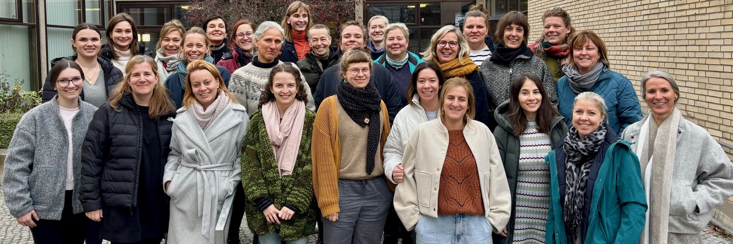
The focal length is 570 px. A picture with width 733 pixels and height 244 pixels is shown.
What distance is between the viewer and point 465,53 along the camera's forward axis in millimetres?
4816

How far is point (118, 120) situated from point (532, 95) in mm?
2949

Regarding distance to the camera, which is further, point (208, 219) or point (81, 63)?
point (81, 63)

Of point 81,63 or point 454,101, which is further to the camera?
point 81,63

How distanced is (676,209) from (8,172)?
4.54 m

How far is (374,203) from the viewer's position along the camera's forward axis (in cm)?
421

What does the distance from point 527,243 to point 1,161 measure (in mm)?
7440

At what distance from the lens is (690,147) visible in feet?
12.1

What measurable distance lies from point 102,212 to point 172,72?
5.07 ft

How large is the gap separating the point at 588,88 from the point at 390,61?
168 centimetres

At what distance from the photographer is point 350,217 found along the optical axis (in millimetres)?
4156

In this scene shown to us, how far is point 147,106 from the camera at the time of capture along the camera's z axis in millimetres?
4211

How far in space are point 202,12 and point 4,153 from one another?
631 centimetres

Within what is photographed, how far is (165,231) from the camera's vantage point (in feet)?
14.3

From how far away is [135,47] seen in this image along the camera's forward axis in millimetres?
5676

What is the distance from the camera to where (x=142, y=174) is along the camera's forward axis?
415cm

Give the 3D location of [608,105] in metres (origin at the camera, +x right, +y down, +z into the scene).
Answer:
(1.90, -0.13, 4.50)

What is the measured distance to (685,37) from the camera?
21.9 feet

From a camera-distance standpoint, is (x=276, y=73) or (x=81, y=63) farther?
(x=81, y=63)

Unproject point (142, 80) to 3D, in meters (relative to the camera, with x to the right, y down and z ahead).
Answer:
(-1.62, -0.30, 4.14)

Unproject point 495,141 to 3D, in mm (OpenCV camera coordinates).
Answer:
(913, 135, 4062)
